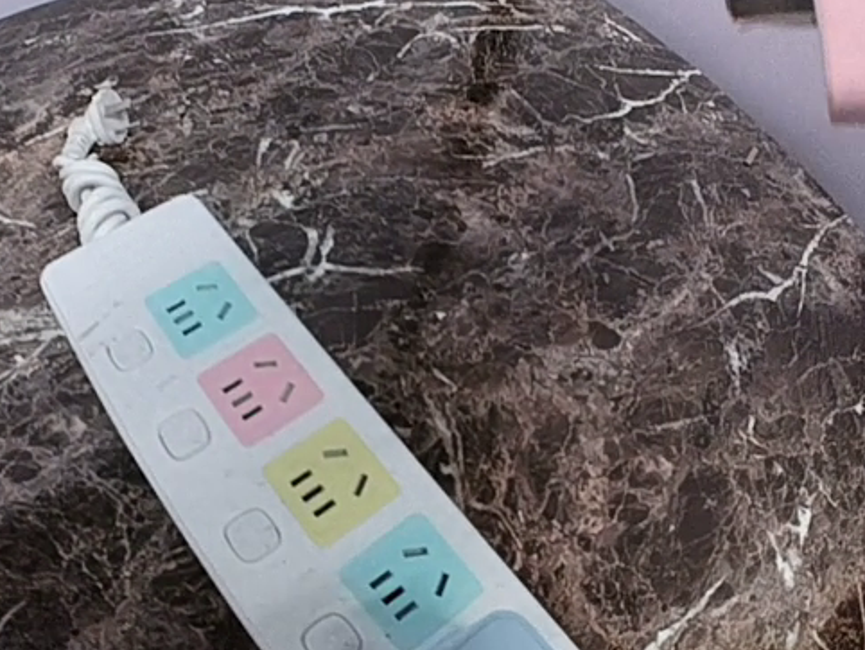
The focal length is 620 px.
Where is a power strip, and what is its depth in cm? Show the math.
Pixel: (307, 530)
Endpoints: (237, 615), (418, 461)
Size in pixels = sqrt((418 - 237)^2 + (615 - 461)^2) = 238 px
True size: about 7.7 cm
Depth = focal length * true size / size in pixels = 620 * 7.7 / 238 = 20.1 cm
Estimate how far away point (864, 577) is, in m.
0.224
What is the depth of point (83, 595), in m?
0.197
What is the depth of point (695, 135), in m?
0.377
